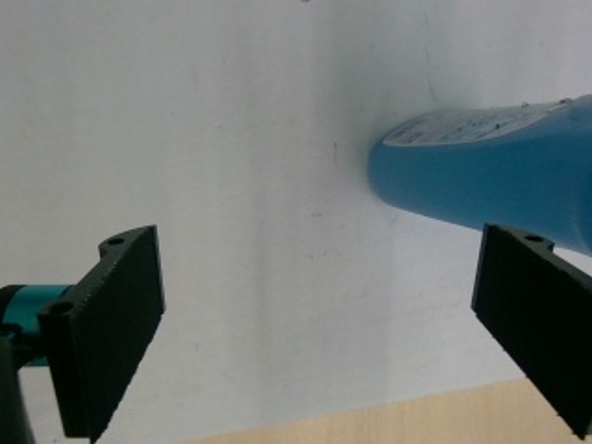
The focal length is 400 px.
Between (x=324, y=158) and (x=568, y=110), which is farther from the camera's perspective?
(x=324, y=158)

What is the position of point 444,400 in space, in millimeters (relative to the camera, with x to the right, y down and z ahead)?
(113, 136, 312)

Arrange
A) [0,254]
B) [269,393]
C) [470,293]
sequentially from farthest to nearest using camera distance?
[470,293] > [269,393] > [0,254]

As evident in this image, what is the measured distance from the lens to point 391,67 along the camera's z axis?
25.1cm

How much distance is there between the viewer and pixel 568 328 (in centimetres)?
7.7

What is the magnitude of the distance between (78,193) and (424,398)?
0.280 meters

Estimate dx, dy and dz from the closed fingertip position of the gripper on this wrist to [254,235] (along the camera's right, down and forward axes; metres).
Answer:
(-0.029, 0.002, 0.139)

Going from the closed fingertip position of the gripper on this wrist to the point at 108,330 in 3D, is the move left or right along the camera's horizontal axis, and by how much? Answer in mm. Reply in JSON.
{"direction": "left", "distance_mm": 39}

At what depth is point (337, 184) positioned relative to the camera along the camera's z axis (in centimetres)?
25.7

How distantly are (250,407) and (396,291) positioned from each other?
0.128 metres

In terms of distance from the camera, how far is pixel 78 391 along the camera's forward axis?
0.065m

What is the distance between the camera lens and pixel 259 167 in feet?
0.802

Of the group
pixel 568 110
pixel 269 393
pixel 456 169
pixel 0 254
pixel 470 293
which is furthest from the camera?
pixel 470 293

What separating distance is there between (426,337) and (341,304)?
0.233ft

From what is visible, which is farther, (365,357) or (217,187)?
(365,357)

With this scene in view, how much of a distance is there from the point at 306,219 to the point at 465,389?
0.617ft

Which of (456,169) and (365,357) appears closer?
(456,169)

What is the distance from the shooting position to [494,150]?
0.148m

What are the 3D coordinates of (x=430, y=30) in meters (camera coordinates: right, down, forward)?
(0.083, -0.119, 0.252)

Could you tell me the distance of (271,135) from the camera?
0.243m

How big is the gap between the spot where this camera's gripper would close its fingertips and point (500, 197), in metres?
0.077

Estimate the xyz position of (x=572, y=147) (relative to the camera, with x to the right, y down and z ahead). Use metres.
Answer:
(0.078, -0.021, 0.117)

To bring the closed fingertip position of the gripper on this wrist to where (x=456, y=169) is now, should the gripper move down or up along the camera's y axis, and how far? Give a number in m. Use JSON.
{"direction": "up", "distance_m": 0.028}

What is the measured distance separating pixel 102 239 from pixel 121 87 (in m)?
0.088

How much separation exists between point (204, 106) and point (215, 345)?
0.150m

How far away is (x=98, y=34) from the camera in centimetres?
21.3

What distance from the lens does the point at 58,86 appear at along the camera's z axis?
213 mm
